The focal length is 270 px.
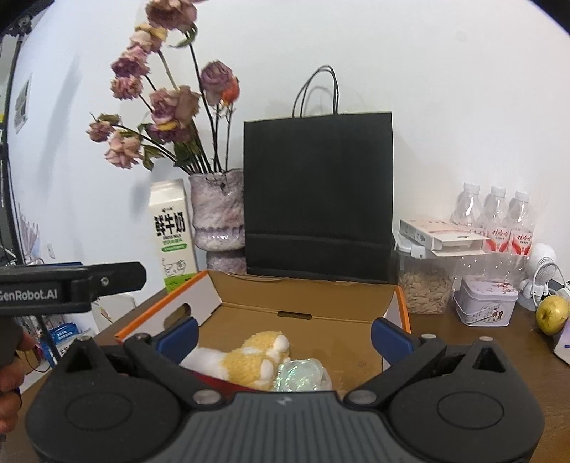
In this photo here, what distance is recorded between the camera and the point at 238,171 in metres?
0.459

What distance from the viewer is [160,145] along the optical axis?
0.463 metres

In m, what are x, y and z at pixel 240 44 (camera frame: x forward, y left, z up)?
(0.448, 0.103, 0.479)

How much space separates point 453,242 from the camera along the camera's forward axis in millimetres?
331

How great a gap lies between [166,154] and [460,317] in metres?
0.610

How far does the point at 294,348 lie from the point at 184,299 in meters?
0.186

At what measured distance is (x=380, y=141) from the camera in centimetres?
33.8

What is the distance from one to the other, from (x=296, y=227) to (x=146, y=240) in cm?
52.4

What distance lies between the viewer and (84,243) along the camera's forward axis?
87.8 centimetres

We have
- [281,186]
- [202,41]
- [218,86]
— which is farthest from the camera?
[202,41]

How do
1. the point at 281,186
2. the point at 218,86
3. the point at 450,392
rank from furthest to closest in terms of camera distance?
the point at 281,186
the point at 218,86
the point at 450,392

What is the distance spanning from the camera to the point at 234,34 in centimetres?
44.1

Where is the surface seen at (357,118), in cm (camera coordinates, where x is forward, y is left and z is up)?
(34.4, -10.5, 20.4)

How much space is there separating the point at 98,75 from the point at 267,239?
0.901m

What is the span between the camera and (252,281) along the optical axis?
17.46 inches

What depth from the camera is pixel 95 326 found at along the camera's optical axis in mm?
1077

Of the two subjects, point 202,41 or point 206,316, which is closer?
point 206,316

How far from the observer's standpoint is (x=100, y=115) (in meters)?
0.416

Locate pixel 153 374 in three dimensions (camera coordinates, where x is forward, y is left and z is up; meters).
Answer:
(0.063, 0.038, -0.034)

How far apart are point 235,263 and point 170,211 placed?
0.161 metres

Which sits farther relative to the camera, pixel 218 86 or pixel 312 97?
pixel 312 97

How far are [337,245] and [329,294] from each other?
0.079 m

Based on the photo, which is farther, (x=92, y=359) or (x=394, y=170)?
(x=394, y=170)
